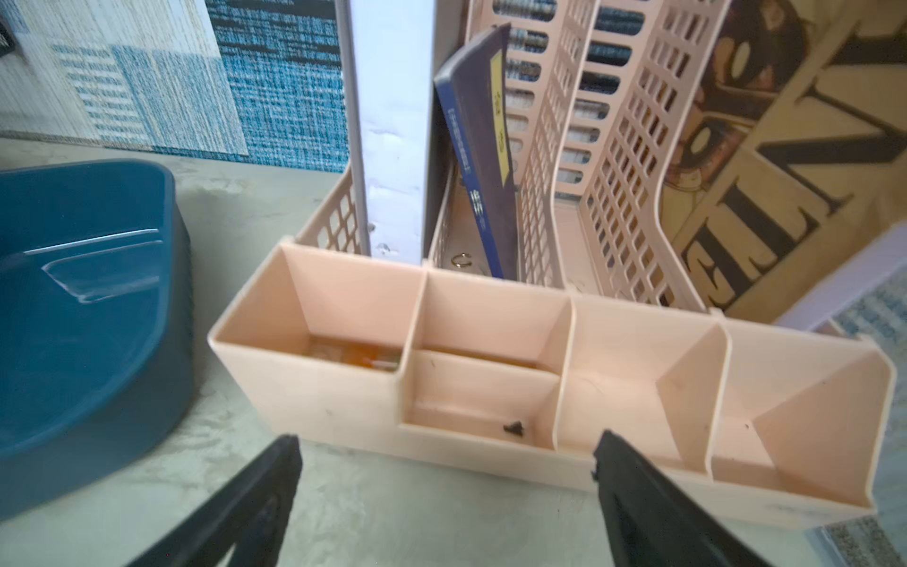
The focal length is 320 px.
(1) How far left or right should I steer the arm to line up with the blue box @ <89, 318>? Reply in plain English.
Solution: 10.8 inches left to line up with the blue box @ <89, 318>.
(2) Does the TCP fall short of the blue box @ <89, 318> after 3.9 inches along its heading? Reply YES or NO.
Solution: YES
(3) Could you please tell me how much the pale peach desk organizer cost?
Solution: I'm afraid the photo doesn't show what the organizer cost, so I can't tell.
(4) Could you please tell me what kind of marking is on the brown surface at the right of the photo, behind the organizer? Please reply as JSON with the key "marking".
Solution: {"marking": "large dark printed letters"}
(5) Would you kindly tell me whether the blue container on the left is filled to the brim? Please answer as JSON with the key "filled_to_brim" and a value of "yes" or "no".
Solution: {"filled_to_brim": "no"}
